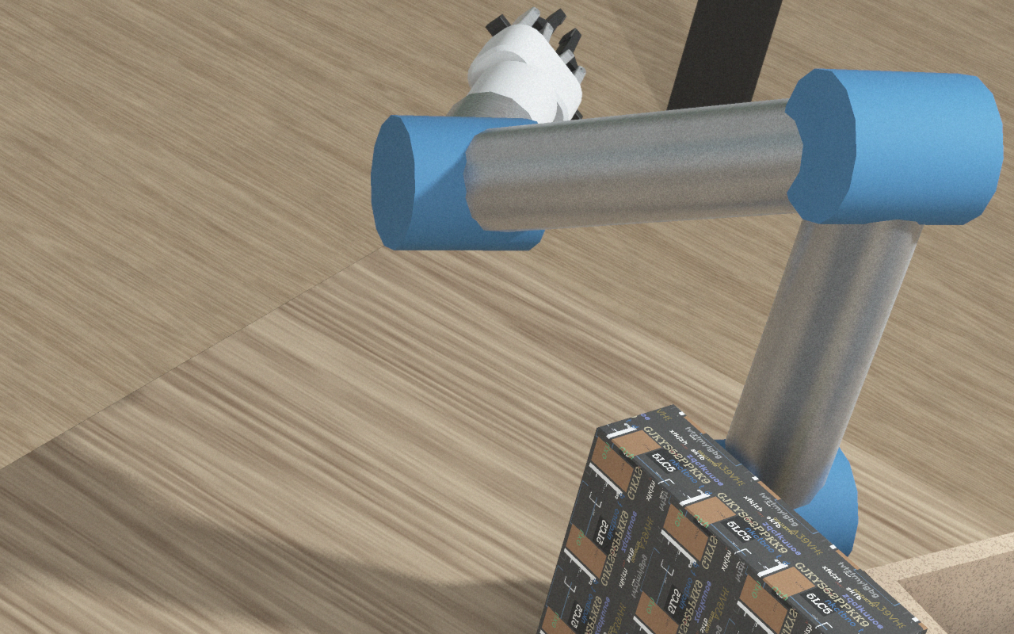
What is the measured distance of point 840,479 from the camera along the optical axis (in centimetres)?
142.0

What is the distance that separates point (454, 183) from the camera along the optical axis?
1.442 m

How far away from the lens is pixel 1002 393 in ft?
11.838

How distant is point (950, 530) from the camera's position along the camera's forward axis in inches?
67.84

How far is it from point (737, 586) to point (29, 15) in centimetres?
297.5

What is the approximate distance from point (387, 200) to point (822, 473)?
0.319 meters

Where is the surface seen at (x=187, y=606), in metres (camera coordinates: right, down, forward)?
(-0.200, 0.181, 1.480)

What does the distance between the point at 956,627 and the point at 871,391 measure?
2109 millimetres

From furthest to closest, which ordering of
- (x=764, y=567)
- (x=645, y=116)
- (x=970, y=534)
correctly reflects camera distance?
(x=970, y=534)
(x=645, y=116)
(x=764, y=567)

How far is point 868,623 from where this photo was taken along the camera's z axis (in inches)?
44.95

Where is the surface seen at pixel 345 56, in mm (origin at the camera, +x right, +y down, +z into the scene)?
(-276, -445, 4051)

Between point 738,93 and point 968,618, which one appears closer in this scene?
point 968,618

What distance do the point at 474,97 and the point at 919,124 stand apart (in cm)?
36.4

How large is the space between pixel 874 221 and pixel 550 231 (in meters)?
2.439

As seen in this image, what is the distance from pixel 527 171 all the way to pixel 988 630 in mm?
403

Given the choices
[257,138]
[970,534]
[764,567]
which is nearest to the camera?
[764,567]

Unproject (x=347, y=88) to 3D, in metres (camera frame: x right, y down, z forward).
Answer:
(-0.267, -0.382, 3.960)

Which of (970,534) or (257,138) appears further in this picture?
(257,138)

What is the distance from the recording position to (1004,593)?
1.448 meters

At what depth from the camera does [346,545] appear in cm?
156.2

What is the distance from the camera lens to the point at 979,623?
4.769 ft

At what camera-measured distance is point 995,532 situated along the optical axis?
1733 mm
